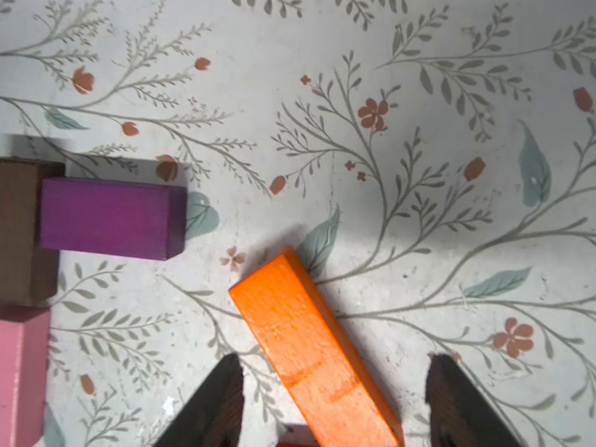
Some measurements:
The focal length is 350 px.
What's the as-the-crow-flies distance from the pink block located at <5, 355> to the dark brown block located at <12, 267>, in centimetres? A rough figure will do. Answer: 4 centimetres
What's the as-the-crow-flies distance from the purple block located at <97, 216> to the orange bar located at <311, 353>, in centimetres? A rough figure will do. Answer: 11 centimetres
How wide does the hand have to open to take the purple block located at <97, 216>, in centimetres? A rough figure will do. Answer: 3 centimetres
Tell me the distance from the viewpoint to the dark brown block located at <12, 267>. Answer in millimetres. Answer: 157 millimetres
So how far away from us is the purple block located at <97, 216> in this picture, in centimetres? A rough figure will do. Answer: 15 centimetres
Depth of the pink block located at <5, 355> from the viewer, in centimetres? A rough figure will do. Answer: 16 centimetres
